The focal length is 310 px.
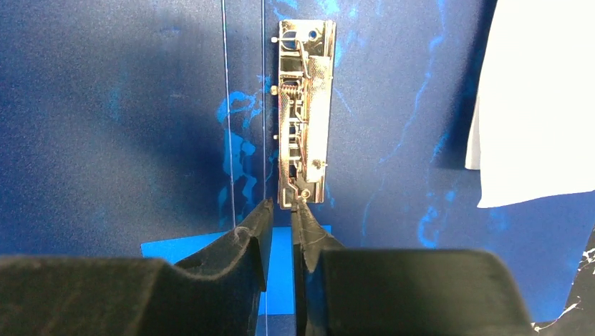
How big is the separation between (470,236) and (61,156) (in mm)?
259

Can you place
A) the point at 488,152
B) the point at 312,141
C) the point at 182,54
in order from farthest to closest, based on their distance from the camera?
the point at 488,152, the point at 312,141, the point at 182,54

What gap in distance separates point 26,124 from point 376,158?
0.18 m

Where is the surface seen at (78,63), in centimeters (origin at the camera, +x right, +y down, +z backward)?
(-10.3, -4.9, -14.4)

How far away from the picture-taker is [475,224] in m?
0.22

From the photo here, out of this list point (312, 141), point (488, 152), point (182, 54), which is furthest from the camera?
point (488, 152)

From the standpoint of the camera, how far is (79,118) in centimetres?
15.2

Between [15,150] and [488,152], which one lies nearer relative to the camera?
[15,150]

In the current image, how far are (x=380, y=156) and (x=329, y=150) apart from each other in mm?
32

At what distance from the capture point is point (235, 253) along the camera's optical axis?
0.266ft

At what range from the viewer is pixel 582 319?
27.7cm

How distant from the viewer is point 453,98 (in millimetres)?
179

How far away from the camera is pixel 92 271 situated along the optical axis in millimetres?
32

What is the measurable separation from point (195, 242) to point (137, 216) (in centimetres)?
3.6

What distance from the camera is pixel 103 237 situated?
17.7 cm

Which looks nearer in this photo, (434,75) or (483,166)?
(434,75)

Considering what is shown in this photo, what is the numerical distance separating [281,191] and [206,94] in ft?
0.22

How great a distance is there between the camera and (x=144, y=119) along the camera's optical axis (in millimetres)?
157

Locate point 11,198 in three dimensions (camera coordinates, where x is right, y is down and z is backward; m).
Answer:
(-0.151, 0.016, -0.161)

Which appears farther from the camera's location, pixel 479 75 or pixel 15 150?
pixel 479 75

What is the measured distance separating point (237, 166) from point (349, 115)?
6.9cm

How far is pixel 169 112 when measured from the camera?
158mm

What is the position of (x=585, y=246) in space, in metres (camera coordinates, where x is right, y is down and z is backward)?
(0.227, 0.062, -0.243)
